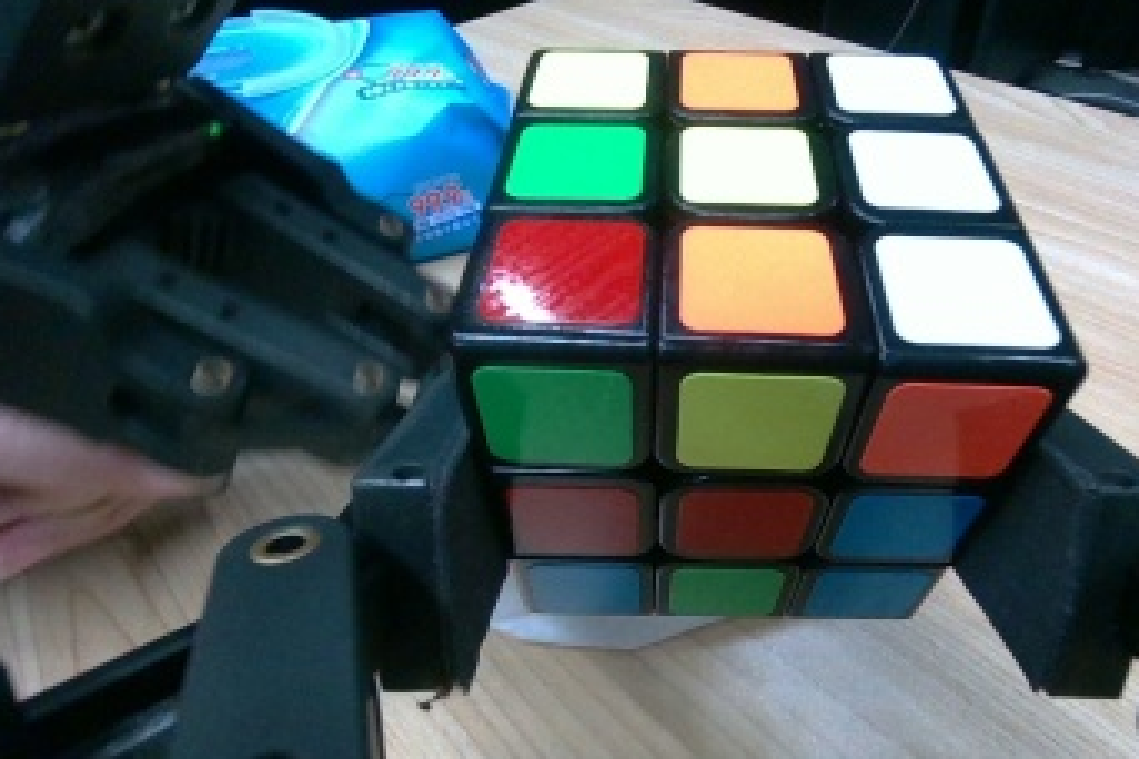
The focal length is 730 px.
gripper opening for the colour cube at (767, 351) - 5.5 centimeters
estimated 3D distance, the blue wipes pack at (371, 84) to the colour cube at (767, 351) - 25.7 centimeters
